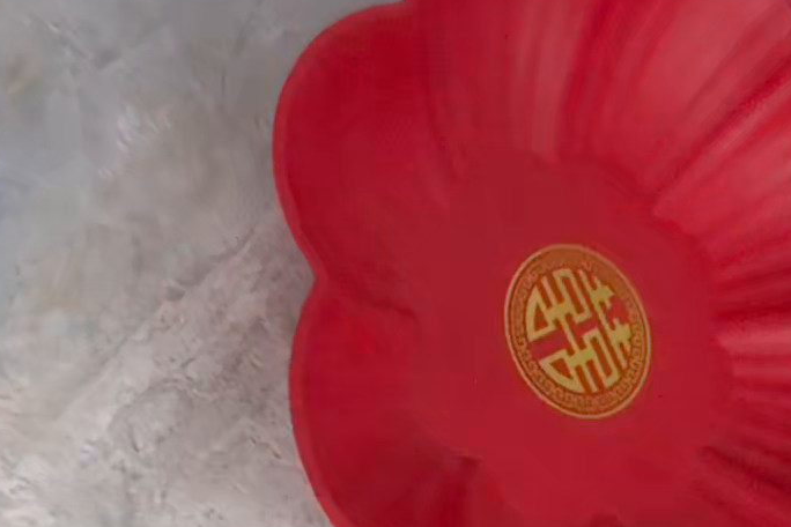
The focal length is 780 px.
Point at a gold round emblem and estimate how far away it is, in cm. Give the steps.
Position in the image: (575, 323)
Edges: (577, 246), (577, 416)
Apparent size = 416 - 246 = 170 px
Actual size ≈ 6.0 cm
Distance = focal length * actual size / apparent size = 780 * 6.0 / 170 = 27.5 cm
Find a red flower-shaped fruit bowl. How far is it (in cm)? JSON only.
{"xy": [644, 395], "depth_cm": 28.6}
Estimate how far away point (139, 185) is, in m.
0.250
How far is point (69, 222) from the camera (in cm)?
24.1
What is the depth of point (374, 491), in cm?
21.0
